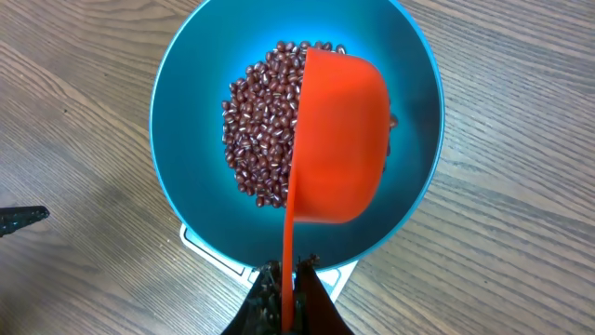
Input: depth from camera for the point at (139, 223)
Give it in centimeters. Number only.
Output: 31.4
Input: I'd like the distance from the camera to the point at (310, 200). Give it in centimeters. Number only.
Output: 10.7
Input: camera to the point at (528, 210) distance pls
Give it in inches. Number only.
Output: 8.6
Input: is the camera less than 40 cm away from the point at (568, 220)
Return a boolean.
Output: True
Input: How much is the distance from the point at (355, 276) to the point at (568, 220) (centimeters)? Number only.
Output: 15.9
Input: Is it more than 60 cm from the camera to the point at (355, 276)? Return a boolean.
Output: False
